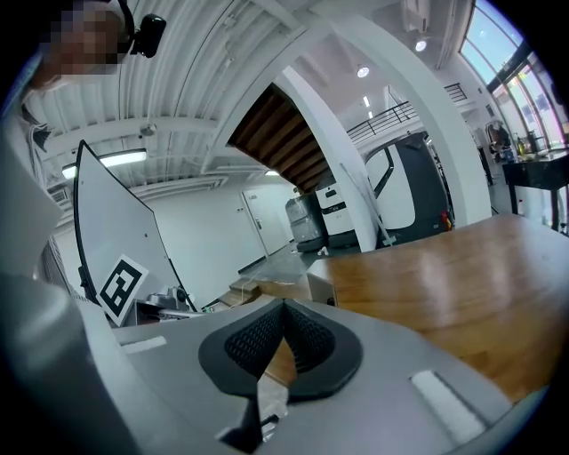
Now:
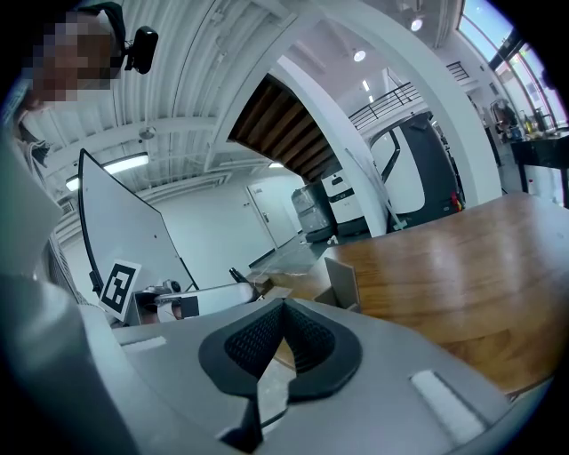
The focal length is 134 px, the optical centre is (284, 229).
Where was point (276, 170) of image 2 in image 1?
[272, 178]
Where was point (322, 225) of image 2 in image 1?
[313, 235]
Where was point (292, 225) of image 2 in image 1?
[284, 233]
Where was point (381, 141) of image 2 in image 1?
[376, 158]
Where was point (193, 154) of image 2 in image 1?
[191, 155]
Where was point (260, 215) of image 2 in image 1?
[253, 221]
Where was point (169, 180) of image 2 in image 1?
[165, 179]
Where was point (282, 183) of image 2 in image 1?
[277, 191]
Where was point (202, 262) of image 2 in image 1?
[190, 264]
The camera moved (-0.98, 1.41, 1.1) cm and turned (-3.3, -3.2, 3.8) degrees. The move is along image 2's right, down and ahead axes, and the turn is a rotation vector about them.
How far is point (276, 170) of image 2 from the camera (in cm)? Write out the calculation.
Same point in image 1: (272, 178)
Lens distortion: small
With the camera's turn undone = (272, 178) rotated by (3.3, 3.2, -3.8) degrees = (276, 170)
Parallax in x = 276 - 276 = 0 px, too small to triangulate
Depth by eye ≈ 436.0 cm
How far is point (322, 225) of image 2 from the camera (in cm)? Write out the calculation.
Same point in image 1: (313, 235)
Lens distortion: small
With the camera's turn undone = (313, 235) rotated by (3.3, 3.2, -3.8) degrees = (321, 225)
Parallax in x = 321 - 322 = -1 px, too small to triangulate
Depth by eye ≈ 230.1 cm
